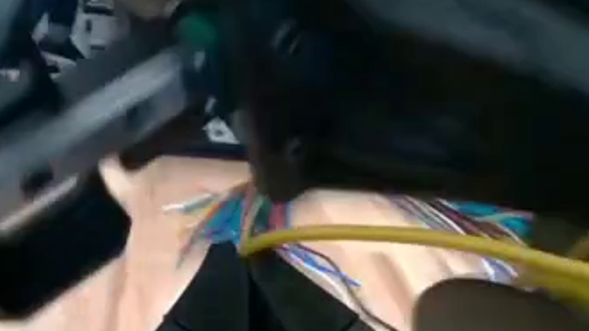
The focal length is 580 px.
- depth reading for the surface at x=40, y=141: 0.09 m
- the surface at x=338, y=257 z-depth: 0.46 m
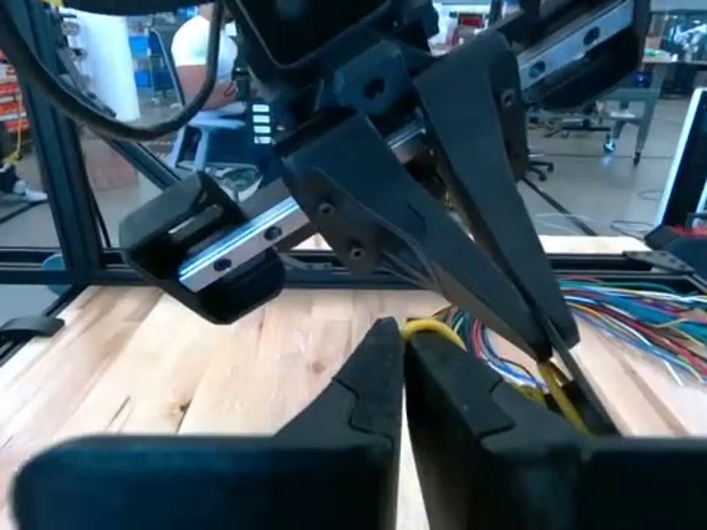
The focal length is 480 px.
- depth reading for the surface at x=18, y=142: 3.22 m
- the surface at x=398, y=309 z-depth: 0.52 m
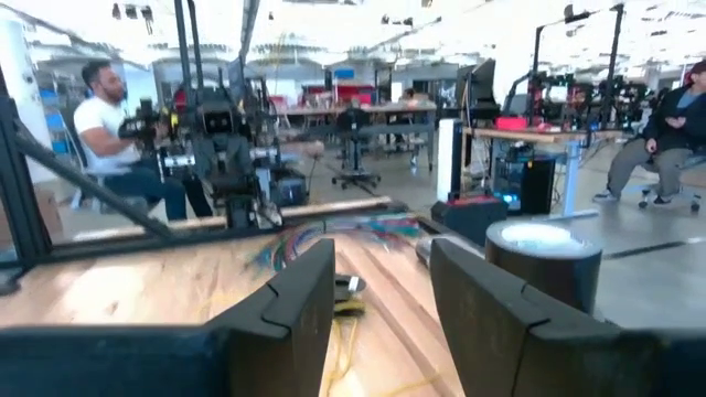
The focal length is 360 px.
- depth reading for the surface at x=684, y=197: 3.28 m
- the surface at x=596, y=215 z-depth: 3.01 m
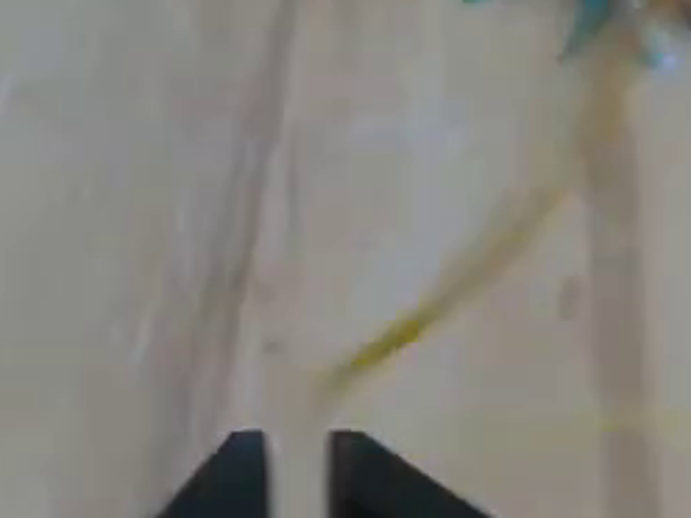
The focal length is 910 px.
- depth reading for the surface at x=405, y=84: 0.29 m
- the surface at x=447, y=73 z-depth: 0.29 m
